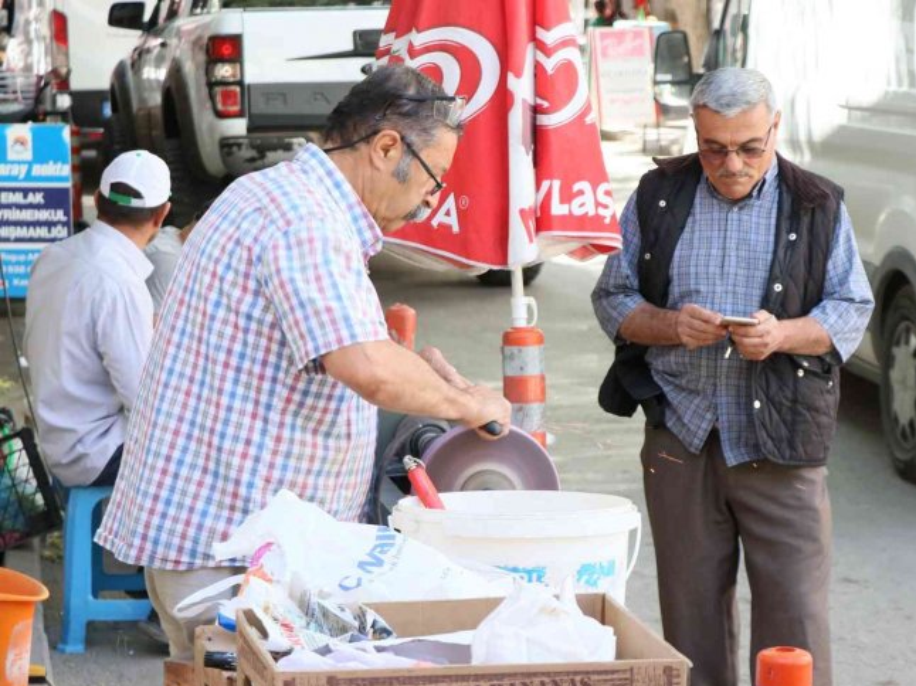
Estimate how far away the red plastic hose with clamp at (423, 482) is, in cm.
507.1
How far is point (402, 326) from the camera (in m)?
7.798
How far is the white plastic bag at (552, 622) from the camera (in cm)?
369.2
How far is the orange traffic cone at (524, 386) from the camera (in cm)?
812.0
